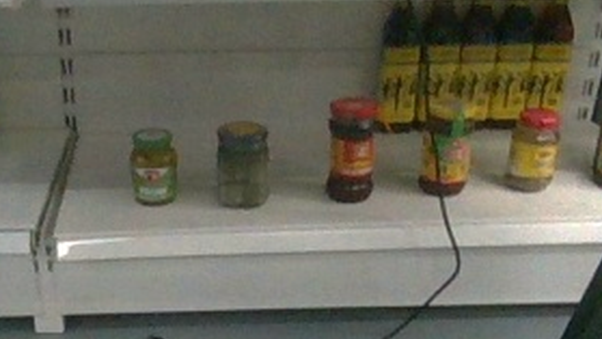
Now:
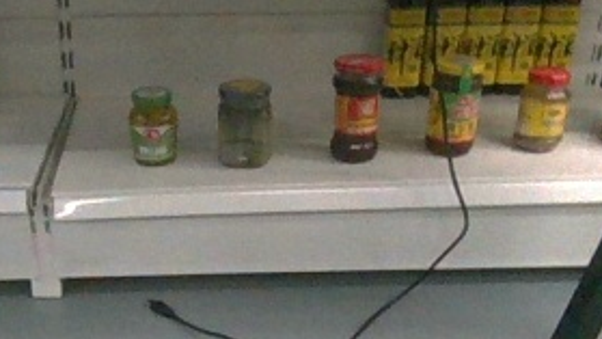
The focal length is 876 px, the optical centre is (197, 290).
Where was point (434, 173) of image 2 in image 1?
[427, 214]
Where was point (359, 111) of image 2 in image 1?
[354, 153]
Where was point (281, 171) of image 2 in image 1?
[278, 211]
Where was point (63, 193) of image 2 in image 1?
[66, 234]
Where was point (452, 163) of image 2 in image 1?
[444, 203]
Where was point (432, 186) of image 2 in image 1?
[425, 228]
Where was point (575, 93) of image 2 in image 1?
[566, 130]
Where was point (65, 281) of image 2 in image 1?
[68, 318]
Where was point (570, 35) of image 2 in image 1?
[561, 72]
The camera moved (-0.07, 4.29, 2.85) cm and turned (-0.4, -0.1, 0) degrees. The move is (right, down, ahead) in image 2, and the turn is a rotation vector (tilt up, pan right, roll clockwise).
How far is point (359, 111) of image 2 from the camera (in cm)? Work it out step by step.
In image 1: (354, 153)
Lens distortion: small
With the camera's turn undone = (354, 153) rotated by (0.4, 0.1, 0) degrees = (356, 147)
Disparity in y = 147 - 111 = 36 px
Pixels from centre = 147 - 290 = -143 px
Depth = (focal length × move down - pixels from centre × move ahead) / disparity = (876 × 4.29 - (-143) × 2.85) / 36 = (3758.04 - (-407.55)) / 36 = 4165.59 / 36 = 115.7 cm
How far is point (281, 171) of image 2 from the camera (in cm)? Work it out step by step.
In image 1: (278, 211)
Lens distortion: small
With the camera's turn undone = (278, 211) rotated by (0.4, 0.1, 0) degrees = (280, 205)
Disparity in y = 205 - 171 = 34 px
Pixels from centre = 205 - 290 = -85 px
Depth = (focal length × move down - pixels from centre × move ahead) / disparity = (876 × 4.29 - (-85) × 2.85) / 34 = (3758.04 - (-242.25)) / 34 = 4000.29 / 34 = 117.7 cm
